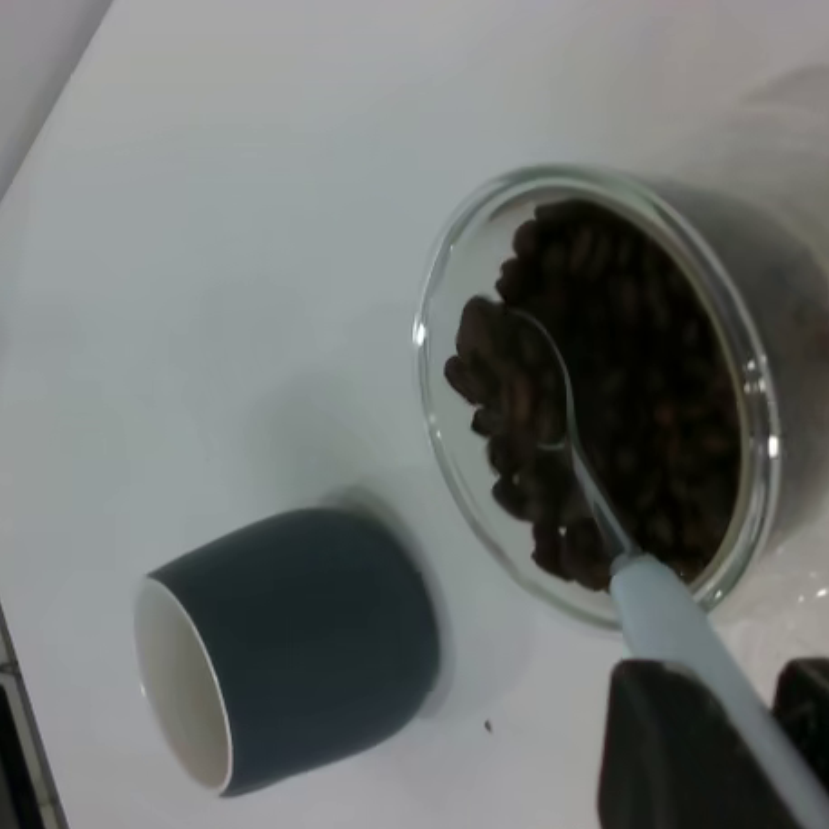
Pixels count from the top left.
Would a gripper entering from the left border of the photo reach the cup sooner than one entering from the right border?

Yes

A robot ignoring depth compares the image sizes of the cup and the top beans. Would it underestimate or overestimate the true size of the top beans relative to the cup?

Overestimate

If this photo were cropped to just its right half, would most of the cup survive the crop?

No

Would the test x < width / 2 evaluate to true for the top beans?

No

